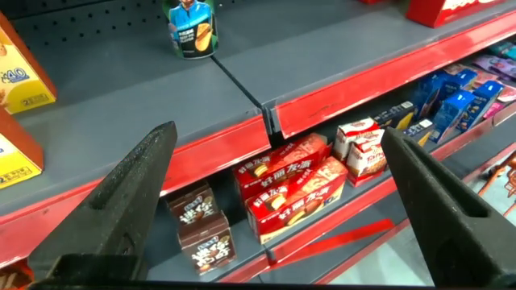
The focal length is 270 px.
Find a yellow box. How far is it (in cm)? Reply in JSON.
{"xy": [27, 89], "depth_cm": 30.5}
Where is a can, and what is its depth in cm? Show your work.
Position in the image: (190, 13)
Opposite edges: (169, 30), (215, 26)
Apparent size = sqrt((215 - 169)^2 + (30 - 26)^2) = 46 px
True size: about 6.2 cm
Distance = focal length * true size / apparent size = 270 * 6.2 / 46 = 36.4 cm
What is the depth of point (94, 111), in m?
0.315
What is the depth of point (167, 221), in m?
0.664
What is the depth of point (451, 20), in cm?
43.2
